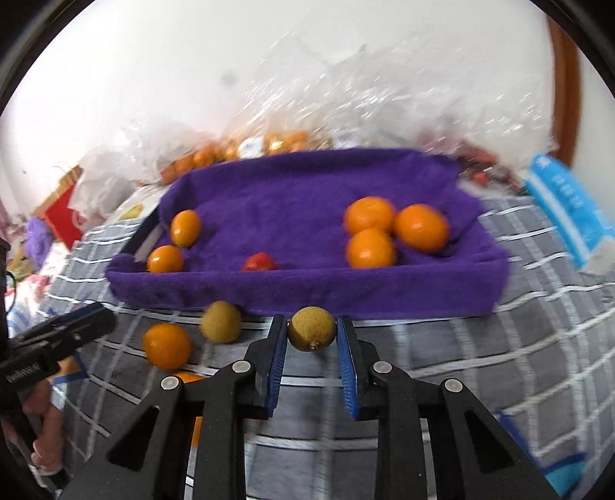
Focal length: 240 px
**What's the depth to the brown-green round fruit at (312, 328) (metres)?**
~0.110 metres

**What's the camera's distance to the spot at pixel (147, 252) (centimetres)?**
~21.7 centimetres

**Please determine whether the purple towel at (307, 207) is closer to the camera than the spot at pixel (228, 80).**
Yes

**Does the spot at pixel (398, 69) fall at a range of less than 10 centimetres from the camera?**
No

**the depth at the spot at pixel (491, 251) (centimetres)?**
~12.4 centimetres

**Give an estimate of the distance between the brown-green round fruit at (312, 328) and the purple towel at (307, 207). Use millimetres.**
~155 millimetres

